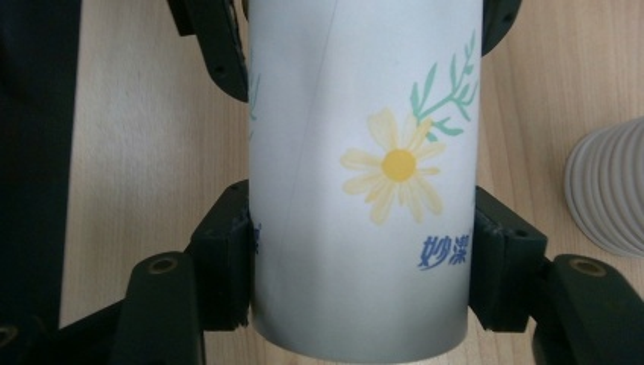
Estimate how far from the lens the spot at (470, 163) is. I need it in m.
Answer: 0.067 m
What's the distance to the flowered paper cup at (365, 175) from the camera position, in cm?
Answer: 6.0 cm
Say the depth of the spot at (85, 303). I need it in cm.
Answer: 14.7 cm
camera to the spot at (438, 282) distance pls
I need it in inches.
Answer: 2.6 in
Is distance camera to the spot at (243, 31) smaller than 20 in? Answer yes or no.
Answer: yes
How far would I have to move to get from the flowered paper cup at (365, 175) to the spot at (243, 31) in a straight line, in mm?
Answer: 149 mm
